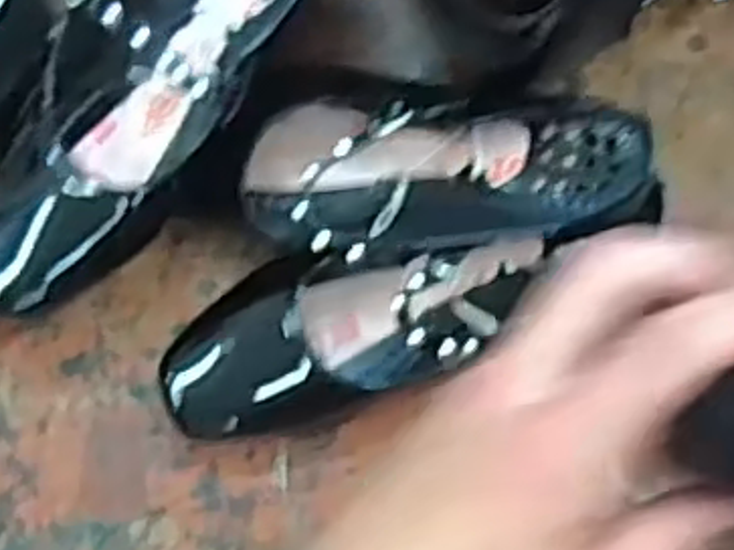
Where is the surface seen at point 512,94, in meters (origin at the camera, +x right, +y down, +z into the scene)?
(0.066, -0.082, 0.506)

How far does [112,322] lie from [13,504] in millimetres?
92

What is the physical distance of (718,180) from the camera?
50.6 centimetres

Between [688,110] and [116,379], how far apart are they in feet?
0.959

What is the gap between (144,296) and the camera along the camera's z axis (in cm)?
53.7

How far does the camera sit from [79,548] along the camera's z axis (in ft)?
1.700

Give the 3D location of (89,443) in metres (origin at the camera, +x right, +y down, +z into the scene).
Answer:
(-0.123, 0.077, 0.527)

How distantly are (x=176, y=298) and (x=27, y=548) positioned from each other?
0.129 m

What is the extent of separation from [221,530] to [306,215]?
0.153 m

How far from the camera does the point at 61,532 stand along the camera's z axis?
1.713 ft

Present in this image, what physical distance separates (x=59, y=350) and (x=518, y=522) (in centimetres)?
31.3

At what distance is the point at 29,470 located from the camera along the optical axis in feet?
1.733

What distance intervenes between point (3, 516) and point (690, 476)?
335 mm

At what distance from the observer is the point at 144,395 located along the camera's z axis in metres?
0.529

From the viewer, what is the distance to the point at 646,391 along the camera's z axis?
0.915 feet

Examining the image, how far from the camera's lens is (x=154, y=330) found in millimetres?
532

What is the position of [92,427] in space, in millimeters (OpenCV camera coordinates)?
(-123, 69, 528)

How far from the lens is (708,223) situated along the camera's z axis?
0.502 m

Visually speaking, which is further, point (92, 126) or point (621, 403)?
point (92, 126)
